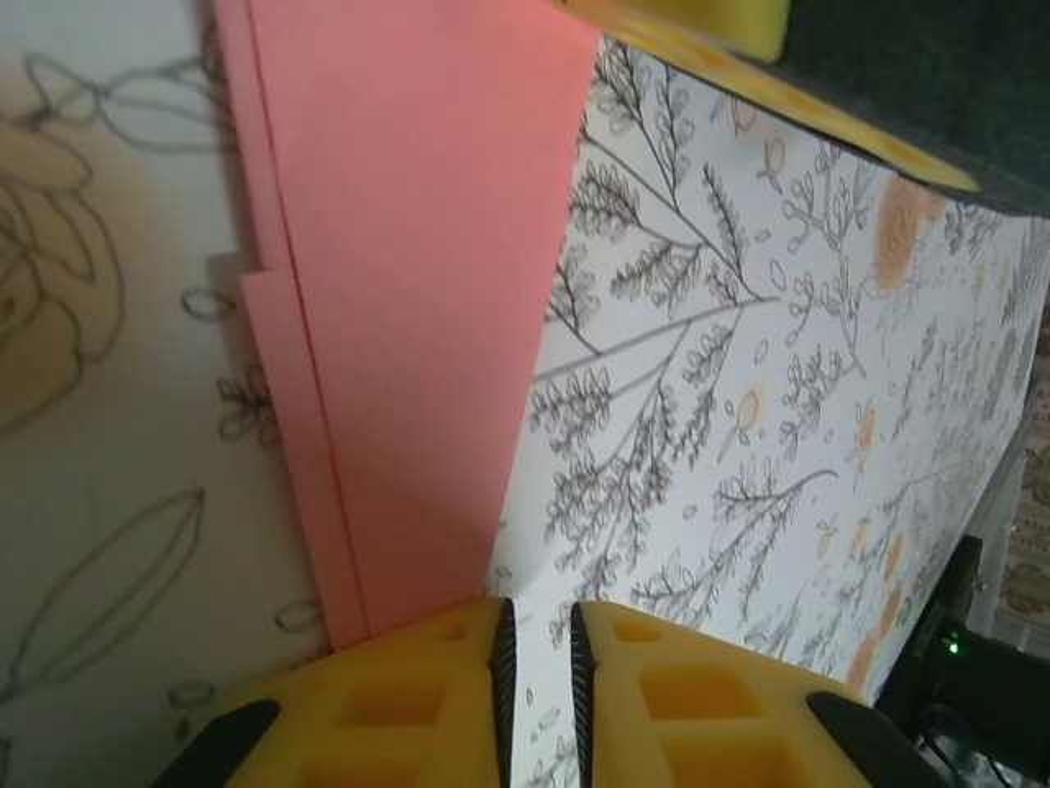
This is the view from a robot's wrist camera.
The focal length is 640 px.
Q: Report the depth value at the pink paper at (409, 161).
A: Roughly 0.070 metres
